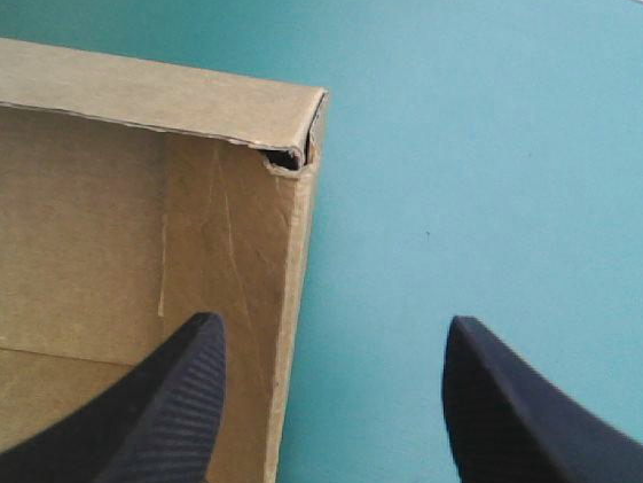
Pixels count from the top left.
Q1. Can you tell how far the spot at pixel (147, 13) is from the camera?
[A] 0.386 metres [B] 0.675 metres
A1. A

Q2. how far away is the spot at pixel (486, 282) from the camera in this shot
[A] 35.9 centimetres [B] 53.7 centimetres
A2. A

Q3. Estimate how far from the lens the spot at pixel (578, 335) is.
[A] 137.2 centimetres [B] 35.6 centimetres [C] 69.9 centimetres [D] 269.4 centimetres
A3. B

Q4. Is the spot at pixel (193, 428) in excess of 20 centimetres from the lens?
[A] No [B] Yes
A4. A

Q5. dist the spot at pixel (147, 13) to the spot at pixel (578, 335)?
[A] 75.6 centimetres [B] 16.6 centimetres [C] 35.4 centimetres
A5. C

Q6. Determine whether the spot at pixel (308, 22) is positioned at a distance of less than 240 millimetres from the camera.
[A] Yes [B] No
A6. B

